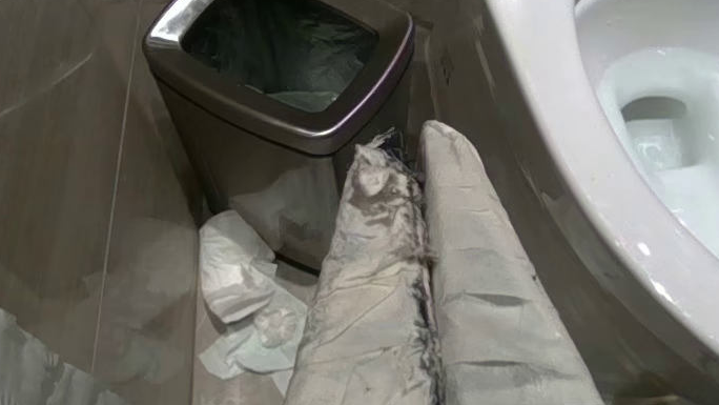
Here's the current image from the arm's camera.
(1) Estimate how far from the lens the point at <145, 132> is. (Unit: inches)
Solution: 27 inches
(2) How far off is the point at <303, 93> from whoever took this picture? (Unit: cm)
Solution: 76 centimeters
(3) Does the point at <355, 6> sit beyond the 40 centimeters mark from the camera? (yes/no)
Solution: yes
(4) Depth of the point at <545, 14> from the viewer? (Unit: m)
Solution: 0.47 meters
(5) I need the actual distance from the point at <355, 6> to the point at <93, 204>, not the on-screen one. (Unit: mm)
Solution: 313 millimeters
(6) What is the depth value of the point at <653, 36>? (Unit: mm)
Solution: 581 millimeters
